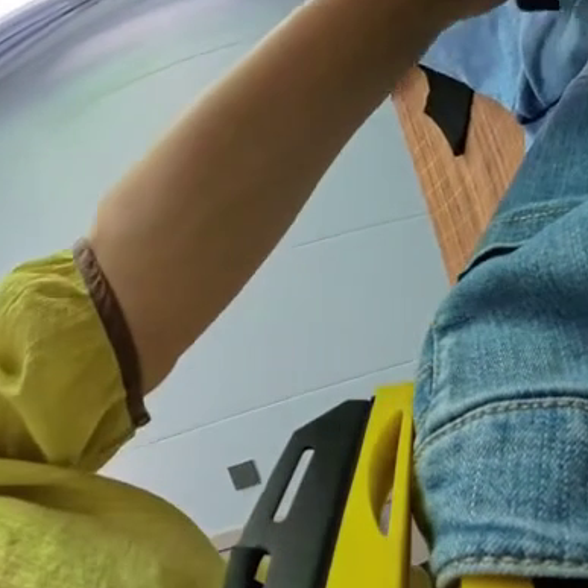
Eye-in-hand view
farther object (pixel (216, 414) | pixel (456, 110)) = Pixel (216, 414)
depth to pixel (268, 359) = 5.3 feet
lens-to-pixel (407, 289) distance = 5.2 feet
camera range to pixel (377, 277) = 5.3 feet
